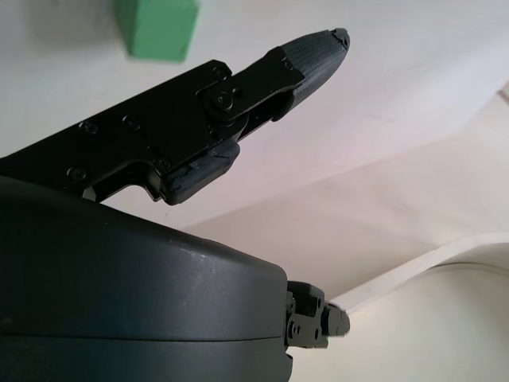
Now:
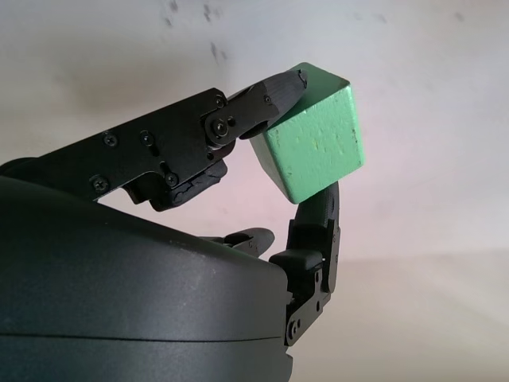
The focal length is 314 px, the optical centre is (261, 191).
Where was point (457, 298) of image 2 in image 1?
[342, 214]
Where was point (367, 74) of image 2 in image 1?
[222, 41]
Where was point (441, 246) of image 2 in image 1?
[320, 176]
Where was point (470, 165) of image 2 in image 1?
[315, 101]
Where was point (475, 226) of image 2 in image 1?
[337, 153]
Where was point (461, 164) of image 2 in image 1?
[309, 102]
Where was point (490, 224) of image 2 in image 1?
[347, 149]
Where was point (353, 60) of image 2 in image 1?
[209, 31]
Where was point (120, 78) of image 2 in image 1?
[19, 68]
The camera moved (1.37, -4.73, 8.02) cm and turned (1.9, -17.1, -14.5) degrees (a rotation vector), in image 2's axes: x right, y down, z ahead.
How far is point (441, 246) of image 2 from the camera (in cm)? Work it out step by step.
In image 1: (320, 176)
Lens distortion: small
Without the rotation = (320, 176) rotated by (-1.9, 17.1, 14.5) degrees = (426, 215)
Disparity in y = 215 - 246 = -31 px
Pixels from centre = 215 - 191 = 24 px
Depth = (focal length * move down - pixels from centre * move ahead) / disparity = (314 * (-4.73) - 24 * 8.02) / (-31) = (-1485.22 - 192.48) / (-31) = -1677.7 / (-31) = 54.1 cm
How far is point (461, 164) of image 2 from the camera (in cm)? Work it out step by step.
In image 1: (309, 102)
Lens distortion: small
Without the rotation = (309, 102) rotated by (-1.9, 17.1, 14.5) degrees = (433, 133)
Disparity in y = 133 - 164 = -31 px
Pixels from centre = 133 - 191 = -58 px
Depth = (focal length * move down - pixels from centre * move ahead) / disparity = (314 * (-4.73) - (-58) * 8.02) / (-31) = (-1485.22 - (-465.16)) / (-31) = -1020.06 / (-31) = 32.9 cm
